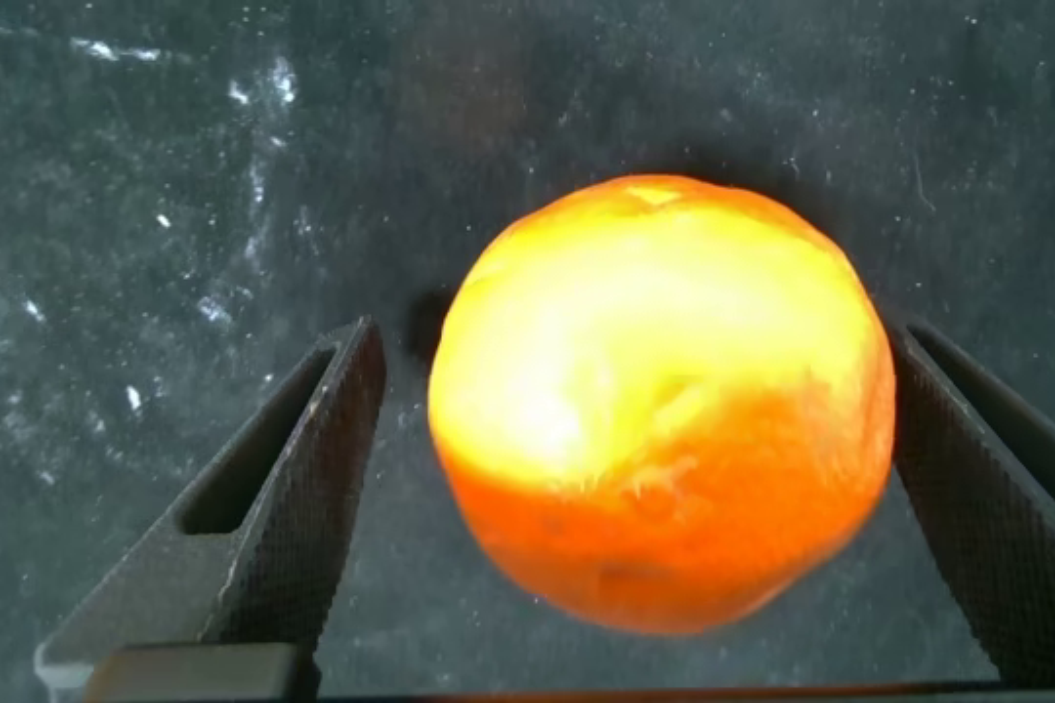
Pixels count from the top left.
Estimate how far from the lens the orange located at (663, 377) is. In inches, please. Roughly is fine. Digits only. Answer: 3
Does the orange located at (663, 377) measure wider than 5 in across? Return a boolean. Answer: false
